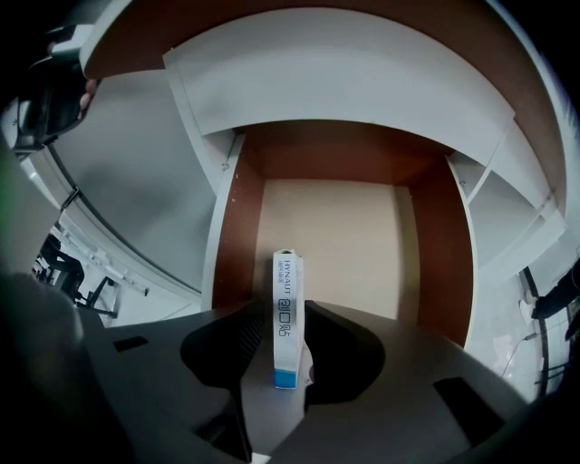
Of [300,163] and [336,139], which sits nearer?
[336,139]

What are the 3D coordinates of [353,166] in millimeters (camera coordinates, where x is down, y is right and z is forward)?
(-93, 91, 171)

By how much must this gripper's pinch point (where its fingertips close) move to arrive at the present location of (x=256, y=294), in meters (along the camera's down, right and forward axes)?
(0.034, -0.037, 0.073)

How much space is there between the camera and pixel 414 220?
0.558 feet

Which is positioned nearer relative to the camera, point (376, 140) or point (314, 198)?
point (376, 140)

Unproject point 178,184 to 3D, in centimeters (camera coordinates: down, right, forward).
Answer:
(-17.7, -40.5, 40.8)

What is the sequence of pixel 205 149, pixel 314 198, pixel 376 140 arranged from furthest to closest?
pixel 314 198, pixel 376 140, pixel 205 149

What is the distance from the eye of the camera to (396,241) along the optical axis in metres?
0.168

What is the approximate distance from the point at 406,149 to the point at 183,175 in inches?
24.52

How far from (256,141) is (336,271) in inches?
7.72

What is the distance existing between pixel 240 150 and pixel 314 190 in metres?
0.119

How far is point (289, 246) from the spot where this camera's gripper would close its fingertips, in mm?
90

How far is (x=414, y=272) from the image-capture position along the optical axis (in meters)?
0.154

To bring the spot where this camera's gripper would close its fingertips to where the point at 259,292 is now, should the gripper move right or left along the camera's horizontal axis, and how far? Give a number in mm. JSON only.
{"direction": "left", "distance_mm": 33}

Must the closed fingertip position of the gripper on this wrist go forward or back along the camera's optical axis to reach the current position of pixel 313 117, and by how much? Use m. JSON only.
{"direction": "back", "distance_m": 0.029}

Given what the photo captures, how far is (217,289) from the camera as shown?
0.381 ft

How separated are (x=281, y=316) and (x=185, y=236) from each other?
0.485m

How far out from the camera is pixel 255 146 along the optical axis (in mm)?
158

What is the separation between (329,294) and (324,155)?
0.181 meters

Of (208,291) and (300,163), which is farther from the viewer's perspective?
(300,163)

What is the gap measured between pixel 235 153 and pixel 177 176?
455 mm

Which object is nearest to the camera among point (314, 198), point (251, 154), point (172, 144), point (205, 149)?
point (205, 149)

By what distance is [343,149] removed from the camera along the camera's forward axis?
149 millimetres

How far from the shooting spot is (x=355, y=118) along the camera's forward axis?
0.074m

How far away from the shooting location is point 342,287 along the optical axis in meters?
0.166

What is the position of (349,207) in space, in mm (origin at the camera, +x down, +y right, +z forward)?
(-36, 89, 189)

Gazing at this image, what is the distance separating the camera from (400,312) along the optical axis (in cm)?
14.6
